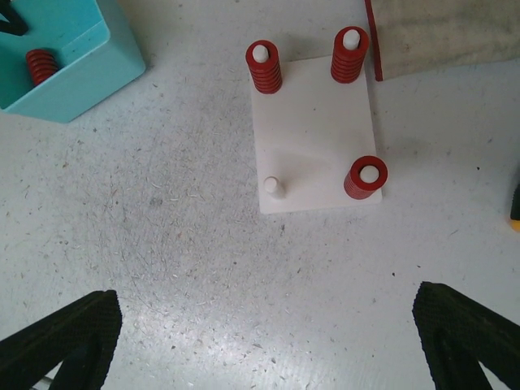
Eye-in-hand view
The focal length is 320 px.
lateral and vertical fingertip move to the large red spring at 347,60: 7.5 centimeters right, 5.2 centimeters up
TCP line-up move for the white peg at 351,38: 7.5 centimeters right, 7.0 centimeters up
claw tip to the white base plate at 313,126 distance: 25.6 centimeters
jaw tips to the large red spring at 347,60 forward along the gripper's axis: 23.6 centimeters
the white peg at 351,38 forward offset from the gripper tips along the gripper's pointing direction: 23.1 centimeters
